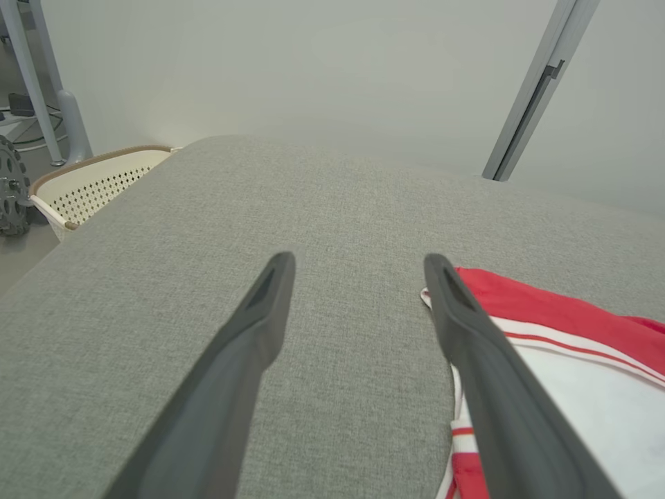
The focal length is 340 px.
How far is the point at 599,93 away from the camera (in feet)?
1.95

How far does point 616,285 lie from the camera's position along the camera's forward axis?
11.43 inches

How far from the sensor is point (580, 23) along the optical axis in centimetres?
53.8

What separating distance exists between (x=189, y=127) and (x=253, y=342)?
88.3 centimetres

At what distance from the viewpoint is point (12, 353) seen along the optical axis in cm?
21.8

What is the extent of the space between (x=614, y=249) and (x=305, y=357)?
0.35m

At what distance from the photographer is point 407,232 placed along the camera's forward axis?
0.32 meters

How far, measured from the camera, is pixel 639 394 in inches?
7.83

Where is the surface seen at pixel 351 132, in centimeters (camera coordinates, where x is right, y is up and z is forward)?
(4.3, 26.1, 75.3)

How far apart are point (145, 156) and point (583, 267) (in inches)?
37.73

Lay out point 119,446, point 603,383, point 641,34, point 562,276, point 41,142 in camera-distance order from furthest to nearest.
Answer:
point 41,142
point 641,34
point 562,276
point 603,383
point 119,446

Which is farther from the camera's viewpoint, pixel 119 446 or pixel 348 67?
pixel 348 67

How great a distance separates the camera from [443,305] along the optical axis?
0.271 ft

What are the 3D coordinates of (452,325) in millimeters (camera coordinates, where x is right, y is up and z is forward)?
(28, -18, 77)

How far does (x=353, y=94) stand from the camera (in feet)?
2.30

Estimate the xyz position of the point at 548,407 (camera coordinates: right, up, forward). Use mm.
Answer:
(39, -29, 57)

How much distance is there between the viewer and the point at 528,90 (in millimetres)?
624

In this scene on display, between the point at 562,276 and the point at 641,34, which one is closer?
the point at 562,276

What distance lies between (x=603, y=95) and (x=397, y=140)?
419 mm

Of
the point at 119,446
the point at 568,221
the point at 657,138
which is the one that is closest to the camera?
the point at 119,446

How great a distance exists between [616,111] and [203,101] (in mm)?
879

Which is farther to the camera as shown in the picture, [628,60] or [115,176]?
[115,176]

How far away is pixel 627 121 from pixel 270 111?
0.76 m
